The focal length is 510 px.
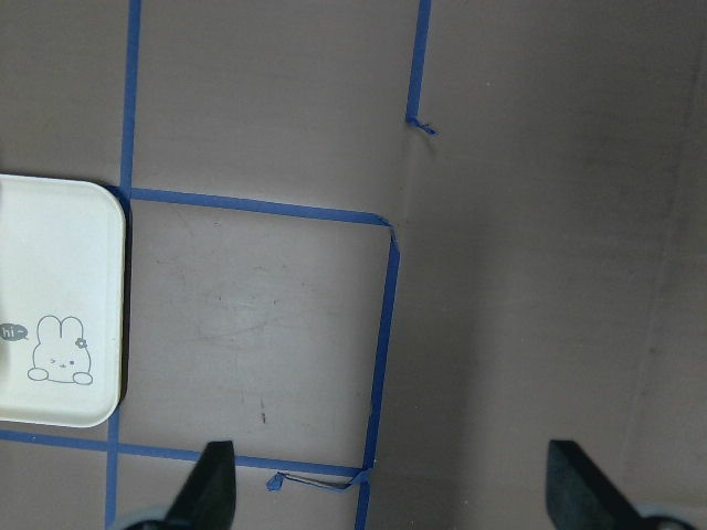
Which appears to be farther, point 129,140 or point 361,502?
point 361,502

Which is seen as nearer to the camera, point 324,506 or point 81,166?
point 81,166

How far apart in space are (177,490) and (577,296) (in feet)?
1.356

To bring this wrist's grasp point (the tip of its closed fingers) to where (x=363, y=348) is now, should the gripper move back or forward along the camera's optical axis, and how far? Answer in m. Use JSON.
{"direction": "forward", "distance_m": 0.306}

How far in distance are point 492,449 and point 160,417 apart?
12.23 inches

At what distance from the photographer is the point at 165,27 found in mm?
428

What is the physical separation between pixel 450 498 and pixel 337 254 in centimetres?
25.7

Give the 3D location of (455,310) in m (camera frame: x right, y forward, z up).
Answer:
(0.090, 0.462, -0.039)

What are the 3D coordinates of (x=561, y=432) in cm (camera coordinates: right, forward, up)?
(19.2, 47.8, -15.4)

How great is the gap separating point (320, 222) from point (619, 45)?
0.293 m

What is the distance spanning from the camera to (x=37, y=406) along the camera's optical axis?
0.473 metres

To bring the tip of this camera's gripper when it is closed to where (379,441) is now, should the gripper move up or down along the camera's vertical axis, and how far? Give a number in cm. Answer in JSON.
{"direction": "down", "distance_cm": 10.5}

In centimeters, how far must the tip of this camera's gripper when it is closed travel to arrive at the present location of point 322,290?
30.4

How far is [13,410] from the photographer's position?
18.62 inches

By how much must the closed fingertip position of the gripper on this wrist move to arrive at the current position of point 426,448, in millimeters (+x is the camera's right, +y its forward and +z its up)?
(54, 320, -113)

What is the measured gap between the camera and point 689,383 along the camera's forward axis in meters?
0.472

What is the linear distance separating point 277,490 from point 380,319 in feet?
0.631

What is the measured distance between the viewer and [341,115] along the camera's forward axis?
43.8cm

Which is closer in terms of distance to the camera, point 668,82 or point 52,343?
point 668,82

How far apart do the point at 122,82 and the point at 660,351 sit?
0.532m

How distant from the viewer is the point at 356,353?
1.533 ft

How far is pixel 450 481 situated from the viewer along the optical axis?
19.09 inches

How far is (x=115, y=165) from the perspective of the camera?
0.443 meters

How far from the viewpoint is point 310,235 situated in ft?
1.483

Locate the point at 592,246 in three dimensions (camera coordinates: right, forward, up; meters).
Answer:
(0.209, 0.454, 0.018)
